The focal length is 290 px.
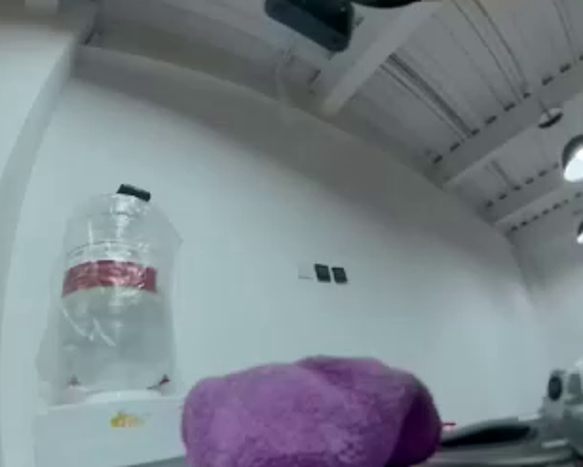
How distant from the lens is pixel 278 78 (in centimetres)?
213.4

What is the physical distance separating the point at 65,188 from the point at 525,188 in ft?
17.161

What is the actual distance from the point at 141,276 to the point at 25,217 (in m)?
0.682

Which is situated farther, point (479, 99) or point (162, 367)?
point (479, 99)

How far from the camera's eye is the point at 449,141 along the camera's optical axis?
10.217 ft

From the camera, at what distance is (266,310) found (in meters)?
1.112

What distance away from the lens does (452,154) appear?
3.233 metres

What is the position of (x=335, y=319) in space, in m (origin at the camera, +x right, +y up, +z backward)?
(0.211, -0.398, -1.297)

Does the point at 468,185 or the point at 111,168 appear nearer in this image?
the point at 111,168

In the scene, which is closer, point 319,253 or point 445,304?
point 319,253

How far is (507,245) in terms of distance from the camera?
4.569 metres

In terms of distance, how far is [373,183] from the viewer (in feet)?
7.583

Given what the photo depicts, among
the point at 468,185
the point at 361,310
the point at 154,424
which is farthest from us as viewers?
the point at 468,185

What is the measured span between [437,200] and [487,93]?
1.209m

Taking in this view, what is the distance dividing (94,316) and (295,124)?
1917 mm

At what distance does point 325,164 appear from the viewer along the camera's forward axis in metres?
2.022

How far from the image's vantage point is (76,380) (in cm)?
38.4

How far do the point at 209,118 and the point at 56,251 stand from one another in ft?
3.633

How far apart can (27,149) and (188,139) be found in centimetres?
74.9

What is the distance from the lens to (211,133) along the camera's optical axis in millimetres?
1545

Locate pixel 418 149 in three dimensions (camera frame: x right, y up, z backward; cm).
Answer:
(138.4, 97.8, -316.4)

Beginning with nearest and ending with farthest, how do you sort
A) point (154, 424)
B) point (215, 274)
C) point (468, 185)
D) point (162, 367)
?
point (154, 424), point (162, 367), point (215, 274), point (468, 185)

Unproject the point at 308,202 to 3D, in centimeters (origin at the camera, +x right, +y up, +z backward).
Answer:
(9.7, 18.0, -168.3)
